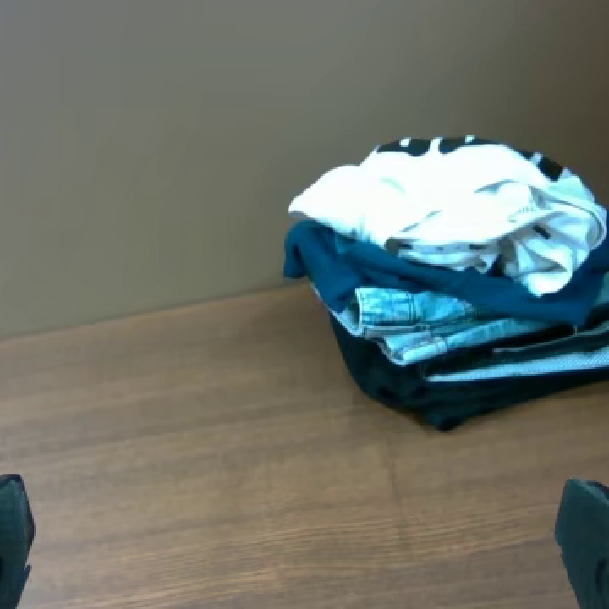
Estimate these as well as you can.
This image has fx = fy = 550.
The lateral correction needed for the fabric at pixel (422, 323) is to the right.
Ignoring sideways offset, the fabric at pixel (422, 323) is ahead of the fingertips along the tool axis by twenty-nine centimetres.
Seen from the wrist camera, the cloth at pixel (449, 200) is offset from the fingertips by ten centimetres right.
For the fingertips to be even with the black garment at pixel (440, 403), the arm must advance twenty-five centimetres.
